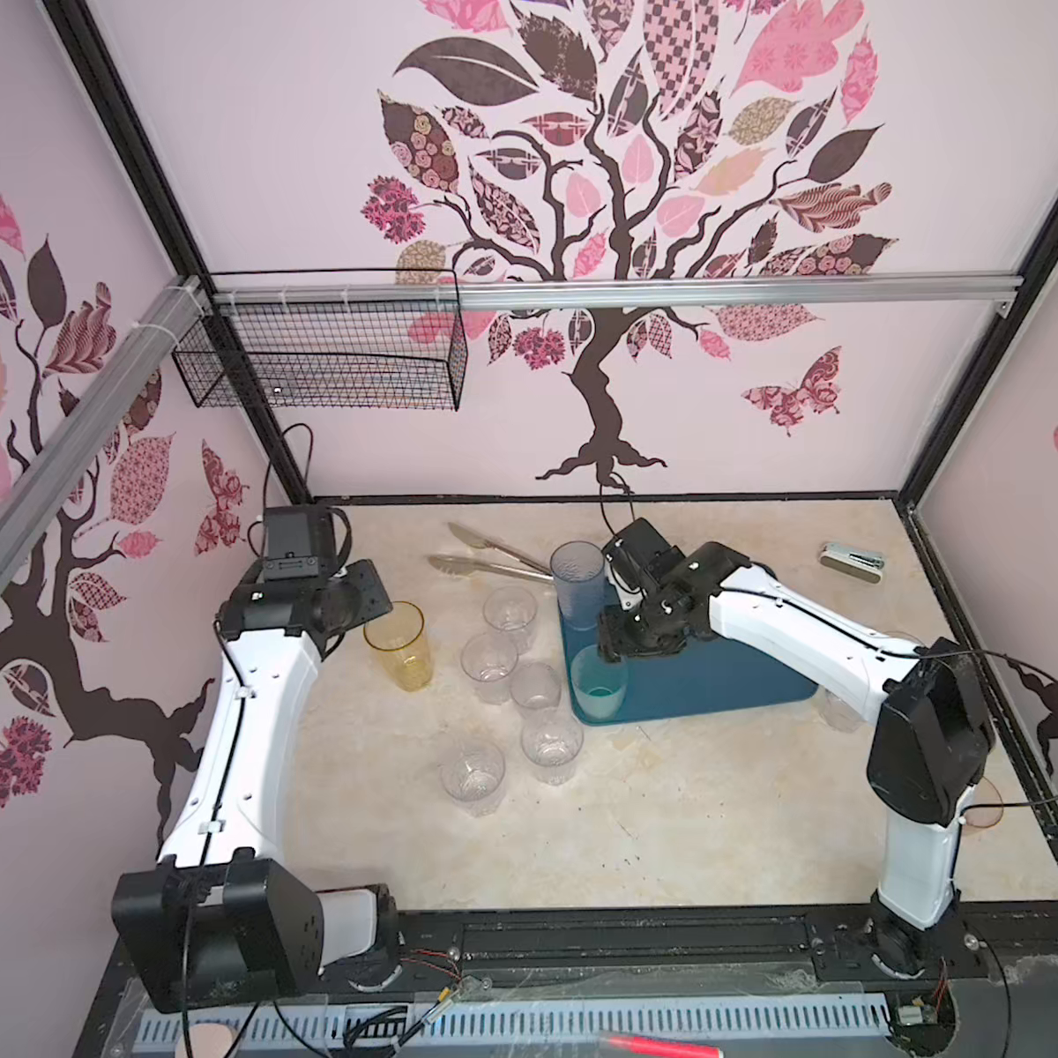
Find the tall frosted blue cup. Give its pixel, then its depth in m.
(578, 566), 1.012 m
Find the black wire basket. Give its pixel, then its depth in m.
(398, 356), 0.817 m
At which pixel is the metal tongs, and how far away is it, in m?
(498, 558), 1.137 m
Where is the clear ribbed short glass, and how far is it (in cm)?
(473, 772), 88.6 cm
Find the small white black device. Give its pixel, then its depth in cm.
(868, 566), 110.9 cm
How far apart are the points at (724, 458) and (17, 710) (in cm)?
108.8
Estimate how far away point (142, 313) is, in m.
0.821
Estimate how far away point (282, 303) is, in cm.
92.1
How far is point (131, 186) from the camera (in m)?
0.795
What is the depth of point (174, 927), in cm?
42.8
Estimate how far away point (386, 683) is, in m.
0.976
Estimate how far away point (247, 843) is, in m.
0.408
